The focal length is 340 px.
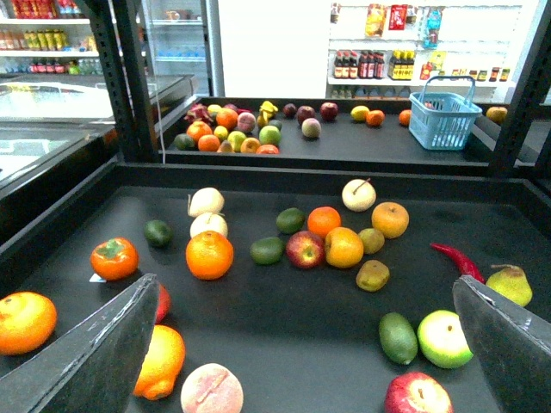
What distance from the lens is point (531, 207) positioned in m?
0.887

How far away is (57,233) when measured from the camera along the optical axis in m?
0.797

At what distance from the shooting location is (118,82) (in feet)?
2.965

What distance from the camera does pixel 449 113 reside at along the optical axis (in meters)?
1.277

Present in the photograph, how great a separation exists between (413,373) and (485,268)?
1.197 ft

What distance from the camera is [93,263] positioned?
0.677 metres

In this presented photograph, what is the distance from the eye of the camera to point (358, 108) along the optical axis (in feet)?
5.610

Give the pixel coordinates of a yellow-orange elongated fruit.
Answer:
[159, 362]

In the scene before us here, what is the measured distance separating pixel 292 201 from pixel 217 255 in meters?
0.355

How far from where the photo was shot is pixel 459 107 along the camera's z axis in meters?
1.421

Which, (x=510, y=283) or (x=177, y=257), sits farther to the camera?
(x=177, y=257)

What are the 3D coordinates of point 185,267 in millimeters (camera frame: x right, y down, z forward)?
(-196, 123, 745)

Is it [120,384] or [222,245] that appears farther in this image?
[222,245]

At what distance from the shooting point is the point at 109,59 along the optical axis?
0.867 m

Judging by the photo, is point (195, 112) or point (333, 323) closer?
point (333, 323)

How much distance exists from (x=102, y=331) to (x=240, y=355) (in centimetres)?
53.1

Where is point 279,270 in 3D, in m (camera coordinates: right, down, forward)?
(0.008, 0.128, 0.732)

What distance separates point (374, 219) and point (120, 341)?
0.813 m
